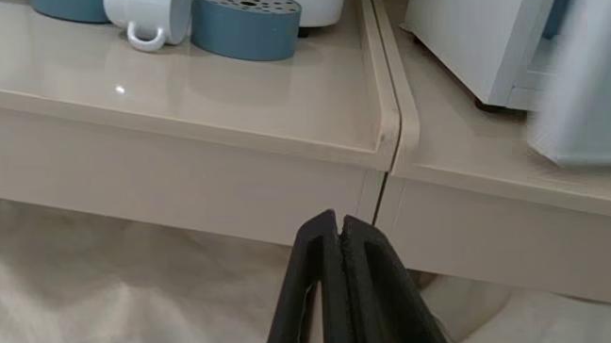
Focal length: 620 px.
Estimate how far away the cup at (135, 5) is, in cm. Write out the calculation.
Real span ≈ 8.6 cm
Endpoints: (103, 2), (189, 11)
Apparent span = √((189 − 103)² + (11 − 2)²) = 86 px
Depth = focal length × real span ÷ apparent span = 620 × 8.6 ÷ 86 = 62.0 cm
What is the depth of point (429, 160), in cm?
50.3
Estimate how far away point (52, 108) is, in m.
0.49
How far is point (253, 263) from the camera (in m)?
0.81
